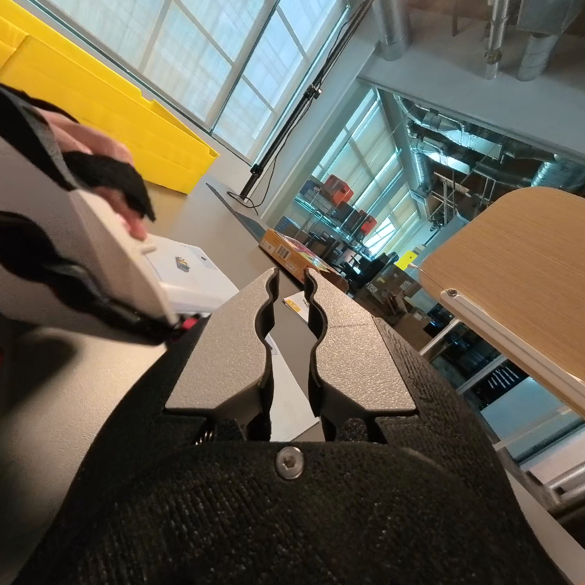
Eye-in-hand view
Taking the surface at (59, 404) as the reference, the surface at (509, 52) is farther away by 205.9 centimetres.
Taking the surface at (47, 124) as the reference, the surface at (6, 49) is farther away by 24.0 centimetres.
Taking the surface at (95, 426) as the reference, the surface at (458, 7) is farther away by 224.1 centimetres.
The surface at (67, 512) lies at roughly 4.7 centimetres from the camera.
